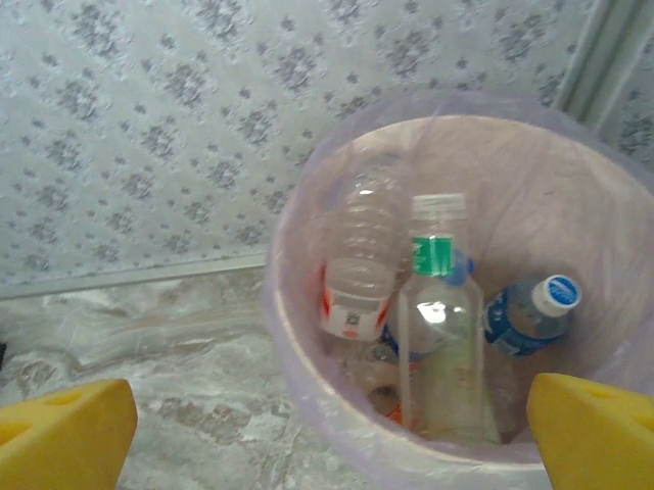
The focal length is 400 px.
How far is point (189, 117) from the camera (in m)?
0.445
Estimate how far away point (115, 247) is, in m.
0.619
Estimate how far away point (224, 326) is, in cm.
57.4
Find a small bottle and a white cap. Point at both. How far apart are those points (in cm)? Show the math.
Small bottle: pixel (525, 319), depth ≈ 36.3 cm
White cap: pixel (557, 295), depth ≈ 33.1 cm
Gap in the image plane ≈ 2.8 cm
Depth gap = 36.3 - 33.1 = 3.2 cm
Straight-line distance = √(gap in the image plane² + depth gap²) = √(2.8² + 3.2²) = 4.3 cm
